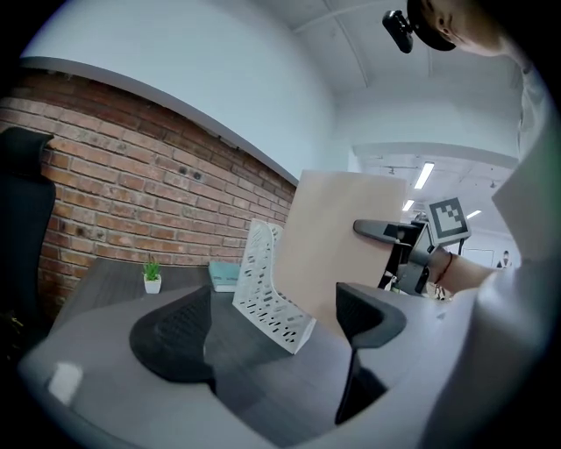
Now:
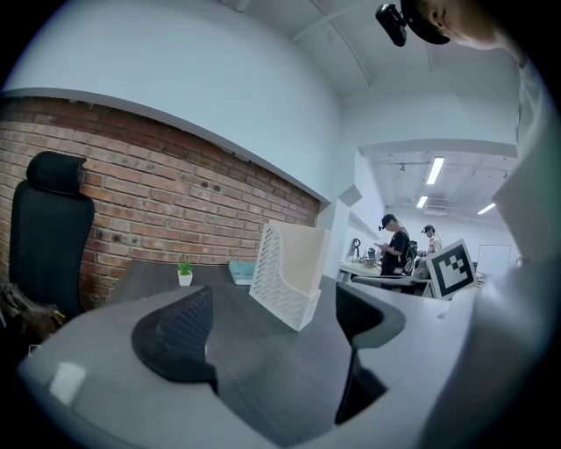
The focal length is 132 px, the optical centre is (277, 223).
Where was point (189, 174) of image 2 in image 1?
[166, 157]
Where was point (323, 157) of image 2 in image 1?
[317, 152]
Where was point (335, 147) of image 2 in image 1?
[328, 144]
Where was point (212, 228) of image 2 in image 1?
[190, 223]
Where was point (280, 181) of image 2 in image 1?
[270, 174]
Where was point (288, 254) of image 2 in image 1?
[282, 257]
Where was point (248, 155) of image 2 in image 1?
[236, 140]
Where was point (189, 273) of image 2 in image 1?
[158, 277]
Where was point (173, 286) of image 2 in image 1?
[139, 292]
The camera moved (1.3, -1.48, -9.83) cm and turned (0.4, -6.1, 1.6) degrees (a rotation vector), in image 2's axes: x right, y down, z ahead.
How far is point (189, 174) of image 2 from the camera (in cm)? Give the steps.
In image 1: (166, 157)
Lens distortion: too large to triangulate
Depth by eye ≈ 57.7 cm
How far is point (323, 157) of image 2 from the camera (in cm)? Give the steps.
In image 1: (317, 152)
Lens distortion: too large to triangulate
Depth by eye ≈ 113.3 cm
